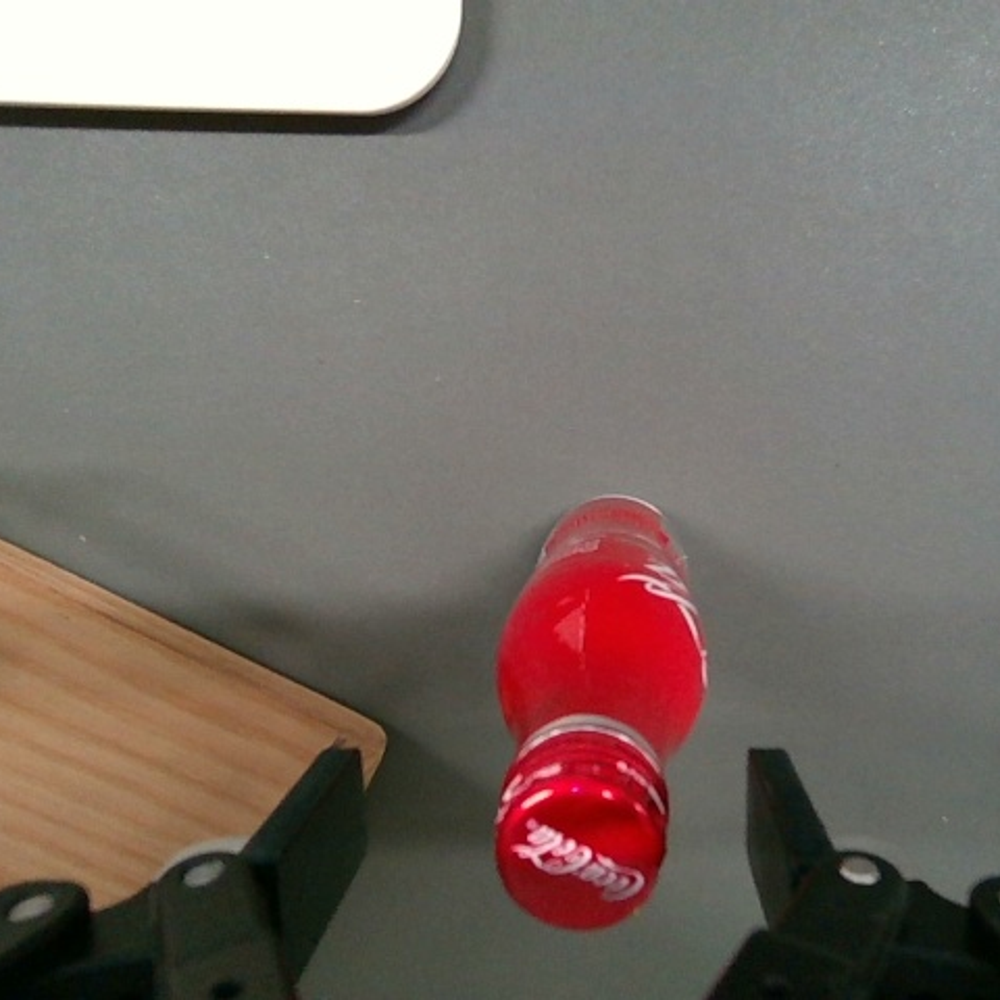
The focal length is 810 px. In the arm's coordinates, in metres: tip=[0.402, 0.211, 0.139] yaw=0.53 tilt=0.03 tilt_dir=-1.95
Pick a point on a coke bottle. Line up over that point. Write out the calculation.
Coke bottle: at (601, 676)
Going straight down, the gripper lands at: (544, 776)
Error right in the picture ≈ 0.010 m
Error up in the picture ≈ 0.014 m
Picture right, in the arm's axes = (cos(yaw), sin(yaw)) = (cos(0.53), sin(0.53)) = (0.863, 0.506)
Picture up, in the arm's axes = (-sin(yaw), cos(yaw)) = (-0.506, 0.863)
Move = error right × picture right + error up × picture up = 0.010 × (0.863, 0.506) + 0.014 × (-0.506, 0.863) = (0.002, 0.017) m
Target = tip + move = (0.402, 0.211) + (0.002, 0.017) = (0.404, 0.228) m
Distance to move = √(0.002² + 0.017²) = 0.017 m
Lined up to begin with (within 0.02 m)? 0.017 < 0.02, so yes
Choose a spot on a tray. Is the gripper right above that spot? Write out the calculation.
Tray: at (367, 51)
Going straight down, the gripper lands at: (544, 776)
Error right in the picture ≈ -0.069 m
Error up in the picture ≈ 0.190 m
Picture right, in the arm's axes = (cos(yaw), sin(yaw)) = (cos(0.53), sin(0.53)) = (0.863, 0.506)
Picture up, in the arm's axes = (-sin(yaw), cos(yaw)) = (-0.506, 0.863)
Move = error right × picture right + error up × picture up = -0.069 × (0.863, 0.506) + 0.190 × (-0.506, 0.863) = (-0.156, 0.129) m
Target = tip + move = (0.402, 0.211) + (-0.156, 0.129) = (0.246, 0.340) m
Distance to move = √((-0.156)² + 0.129²) = 0.202 m
Lined up (within 0.02 m)? 0.202 ≥ 0.02, so no
